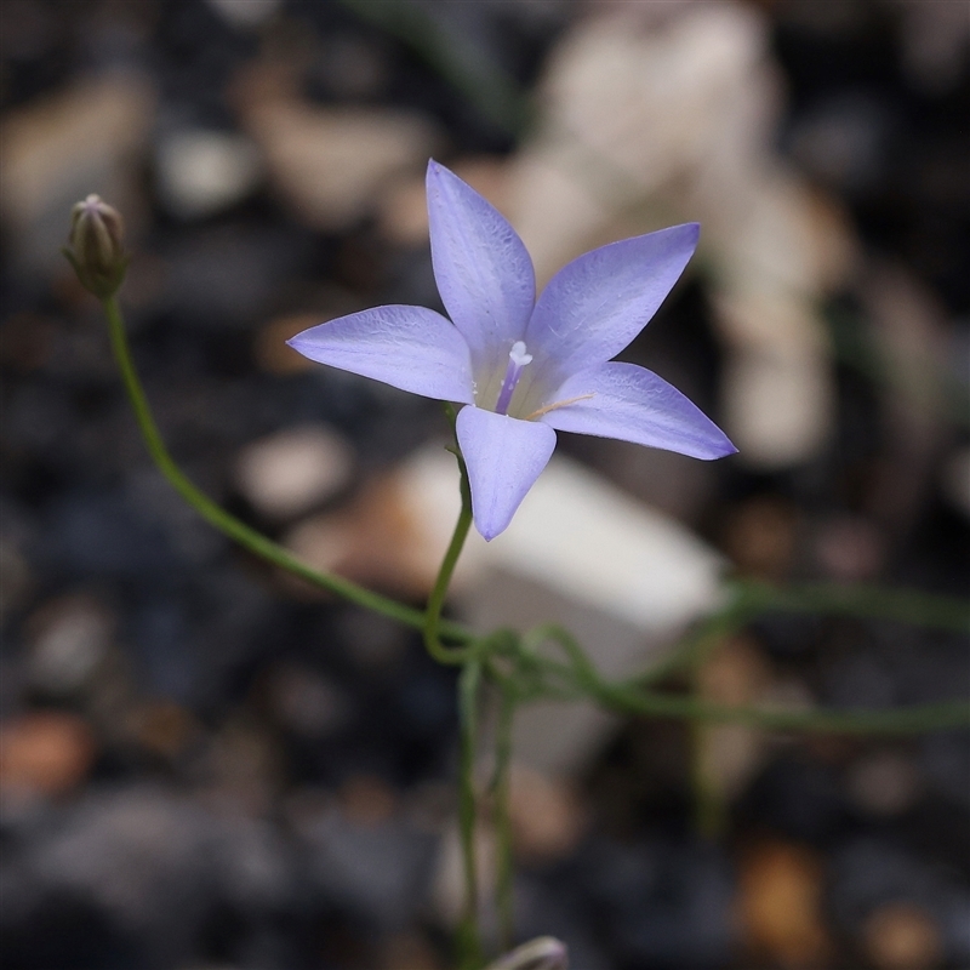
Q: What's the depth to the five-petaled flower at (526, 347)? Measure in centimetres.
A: 10.1 cm
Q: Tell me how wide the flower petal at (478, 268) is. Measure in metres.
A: 0.005 m
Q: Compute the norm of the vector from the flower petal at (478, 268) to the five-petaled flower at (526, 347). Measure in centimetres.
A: 0.7 cm
